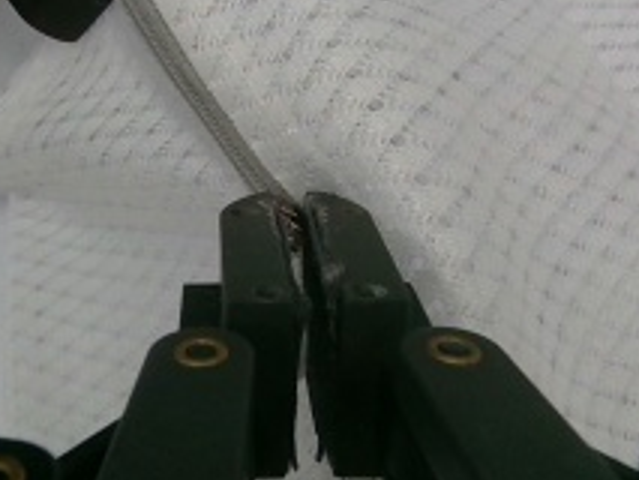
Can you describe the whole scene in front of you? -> My two gripper fingers are close together at the bottom of the view, with the end of a thin cord at their tips. The cord runs up towards the top left, over pale fabric that fills most of the background. Part of a dark object shows in the top left corner.
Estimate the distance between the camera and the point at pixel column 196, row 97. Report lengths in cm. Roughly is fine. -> 11 cm.
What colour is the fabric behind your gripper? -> The fabric is white.
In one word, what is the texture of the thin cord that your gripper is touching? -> Braided
